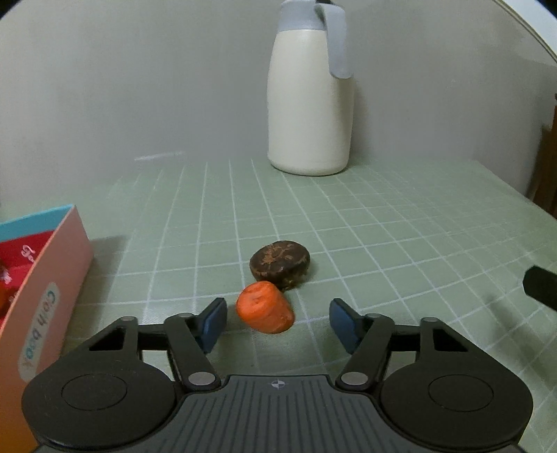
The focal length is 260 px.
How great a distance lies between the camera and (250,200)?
30.5 cm

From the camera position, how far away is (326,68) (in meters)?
0.272

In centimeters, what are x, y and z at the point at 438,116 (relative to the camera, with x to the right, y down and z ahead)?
(37.0, -28.7, 47.0)

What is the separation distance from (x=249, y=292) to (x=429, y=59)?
0.592 metres

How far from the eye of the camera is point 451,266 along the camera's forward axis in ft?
0.680

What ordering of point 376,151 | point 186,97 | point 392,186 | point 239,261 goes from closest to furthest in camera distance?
point 239,261 → point 392,186 → point 186,97 → point 376,151

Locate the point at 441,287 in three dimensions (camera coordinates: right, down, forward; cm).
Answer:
(13.6, 3.9, 18.5)

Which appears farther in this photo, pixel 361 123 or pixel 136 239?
pixel 361 123

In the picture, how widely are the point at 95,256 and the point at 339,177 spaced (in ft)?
1.087

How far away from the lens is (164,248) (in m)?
0.228

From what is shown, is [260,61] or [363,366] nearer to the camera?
[363,366]

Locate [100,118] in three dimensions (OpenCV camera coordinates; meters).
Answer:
(-0.335, -0.229, 0.362)

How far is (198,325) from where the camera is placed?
0.356 ft

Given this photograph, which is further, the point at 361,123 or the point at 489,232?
the point at 361,123

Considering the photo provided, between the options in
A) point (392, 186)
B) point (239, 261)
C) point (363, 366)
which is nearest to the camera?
point (363, 366)

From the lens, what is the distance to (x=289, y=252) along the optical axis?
0.592ft

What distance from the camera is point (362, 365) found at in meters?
0.067

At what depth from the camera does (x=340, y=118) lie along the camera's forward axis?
12.77 inches

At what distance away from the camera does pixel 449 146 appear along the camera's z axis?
0.516 metres

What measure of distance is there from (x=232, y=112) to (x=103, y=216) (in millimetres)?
278

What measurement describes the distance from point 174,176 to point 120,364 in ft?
1.203

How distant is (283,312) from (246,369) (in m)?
0.042

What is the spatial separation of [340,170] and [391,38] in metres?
0.318
